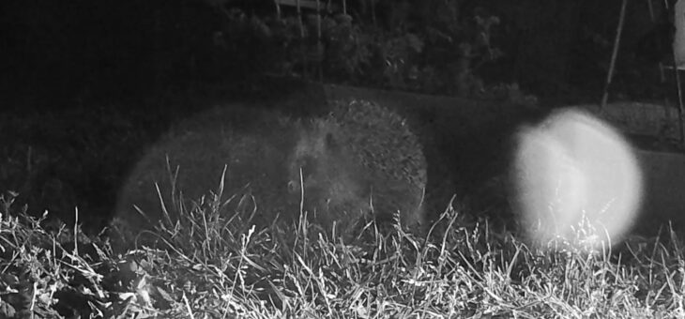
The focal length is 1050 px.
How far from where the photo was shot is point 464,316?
3.59 metres

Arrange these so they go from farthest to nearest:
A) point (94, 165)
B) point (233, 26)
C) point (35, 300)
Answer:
1. point (233, 26)
2. point (94, 165)
3. point (35, 300)

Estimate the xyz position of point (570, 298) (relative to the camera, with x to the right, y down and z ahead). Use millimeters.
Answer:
(798, 488, 3670)

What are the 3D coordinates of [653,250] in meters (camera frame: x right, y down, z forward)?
(1.37, 0.40, 4.61)

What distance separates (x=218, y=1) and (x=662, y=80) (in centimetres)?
279

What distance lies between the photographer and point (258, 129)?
5254 mm

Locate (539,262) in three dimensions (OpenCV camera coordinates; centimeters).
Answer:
(77, 40, 412)

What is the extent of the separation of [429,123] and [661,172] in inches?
52.7

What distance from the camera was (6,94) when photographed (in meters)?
5.86

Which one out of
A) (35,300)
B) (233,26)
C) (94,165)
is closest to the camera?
(35,300)

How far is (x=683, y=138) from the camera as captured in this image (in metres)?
6.25

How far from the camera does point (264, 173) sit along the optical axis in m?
5.05

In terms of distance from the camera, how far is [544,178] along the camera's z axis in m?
5.39

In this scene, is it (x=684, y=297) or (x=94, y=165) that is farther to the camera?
(x=94, y=165)

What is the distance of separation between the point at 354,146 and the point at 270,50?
0.88 metres

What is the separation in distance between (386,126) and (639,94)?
1.95m

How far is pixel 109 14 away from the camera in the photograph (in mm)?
5930

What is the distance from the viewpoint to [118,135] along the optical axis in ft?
17.5

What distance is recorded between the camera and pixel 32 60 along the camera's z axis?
594cm

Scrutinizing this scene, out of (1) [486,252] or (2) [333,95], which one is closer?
(1) [486,252]

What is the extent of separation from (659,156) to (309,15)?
7.11 ft

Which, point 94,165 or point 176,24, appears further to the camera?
point 176,24

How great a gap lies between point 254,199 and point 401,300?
1278 mm
